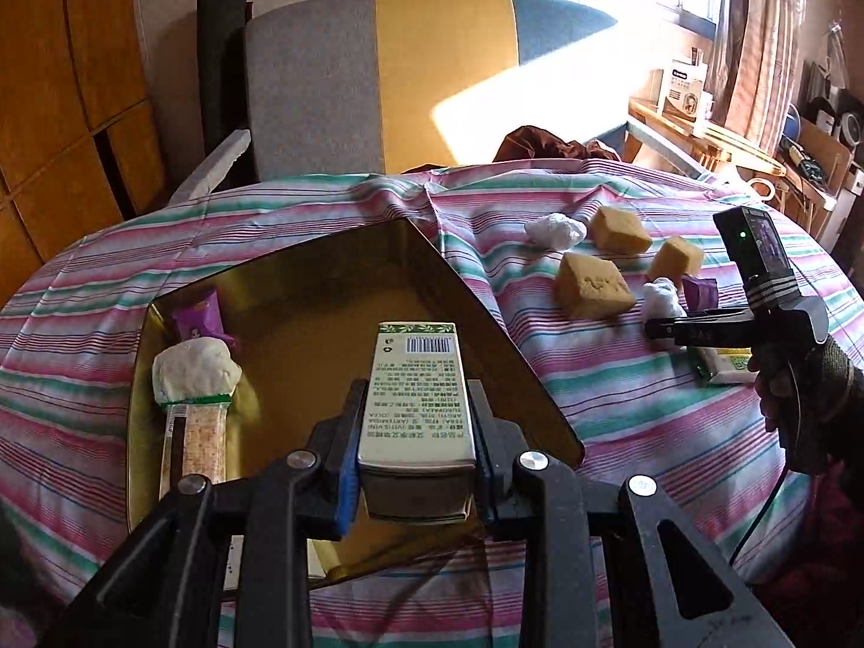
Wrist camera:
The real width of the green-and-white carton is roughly 0.030 meters.
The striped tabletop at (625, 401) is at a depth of 0.250 meters.
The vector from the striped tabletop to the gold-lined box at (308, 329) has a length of 0.281 meters.
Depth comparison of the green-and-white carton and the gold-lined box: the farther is the gold-lined box.
